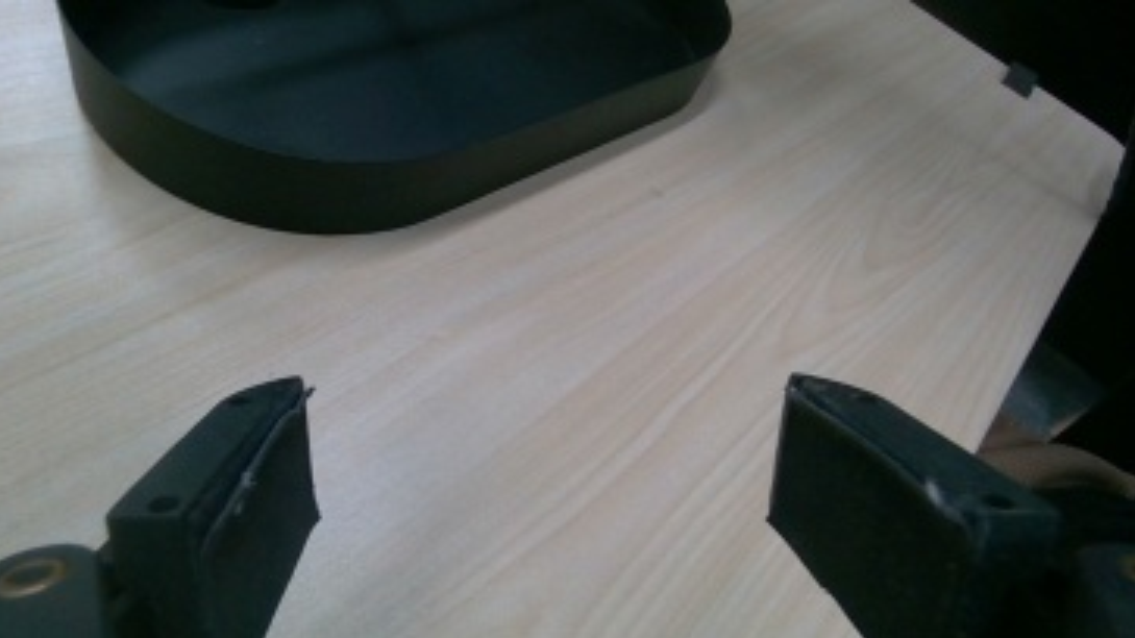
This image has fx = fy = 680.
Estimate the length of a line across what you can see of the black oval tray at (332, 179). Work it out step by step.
True size ≈ 22.3 cm
Edge pixels: (85, 117), (664, 117)
Size in the image = 664 − 85 = 579 px
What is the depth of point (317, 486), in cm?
16.7
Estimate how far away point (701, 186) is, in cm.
28.6
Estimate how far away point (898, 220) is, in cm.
31.6
